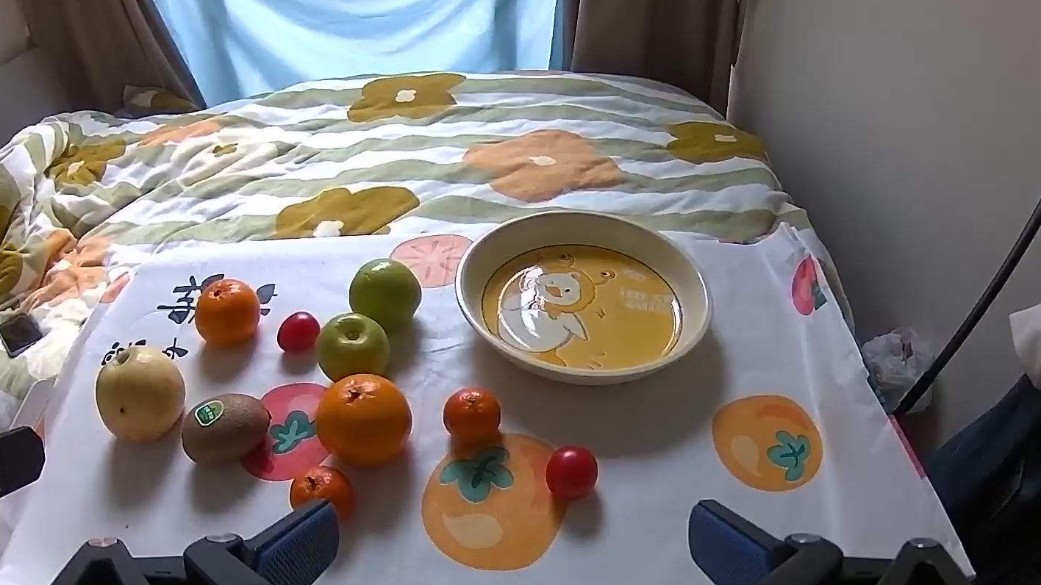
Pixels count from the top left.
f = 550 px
direction to move the glossy red tomato at column 573, row 468 to reach the small red fruit at column 300, row 328, left or right: left
The horizontal direction the green apple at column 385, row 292 must move in the image to reach the glossy red tomato at column 573, row 468 is right.
the on-screen vertical direction for getting the glossy red tomato at column 573, row 468 to the green apple is up
In image terms, the vertical direction the glossy red tomato at column 573, row 468 must move to reach the small red fruit at column 300, row 328 is up.
